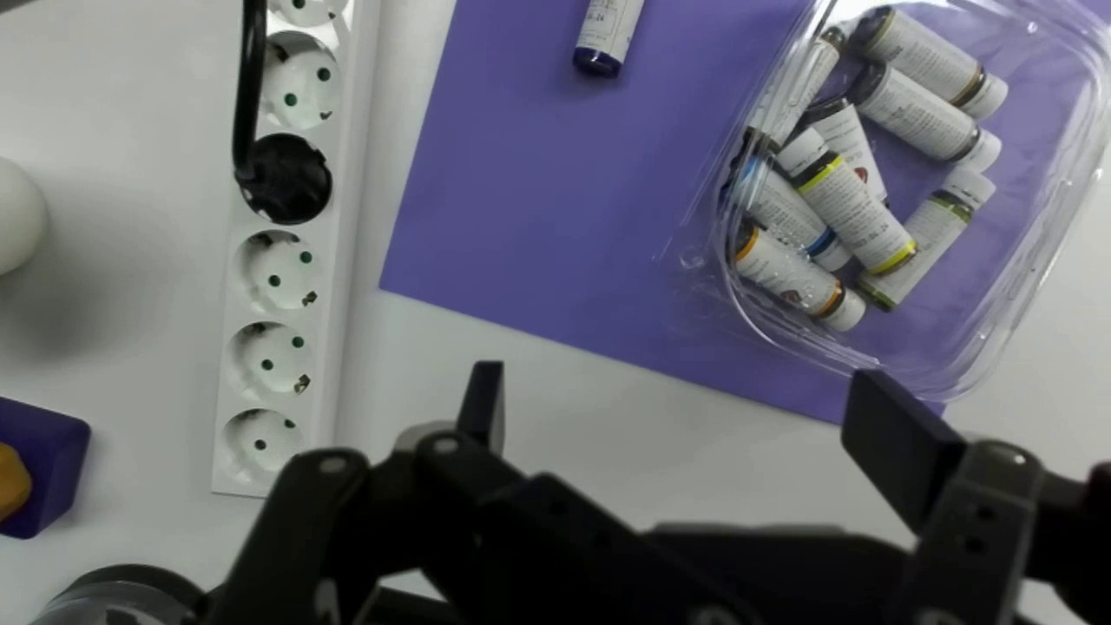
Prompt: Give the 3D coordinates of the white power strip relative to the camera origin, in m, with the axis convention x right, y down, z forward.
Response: [-0.129, -0.017, 0.304]

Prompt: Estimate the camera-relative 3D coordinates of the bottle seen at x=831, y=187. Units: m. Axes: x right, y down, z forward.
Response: [0.129, -0.061, 0.301]

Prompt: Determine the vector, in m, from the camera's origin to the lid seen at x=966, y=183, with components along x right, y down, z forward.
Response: [0.201, -0.065, 0.314]

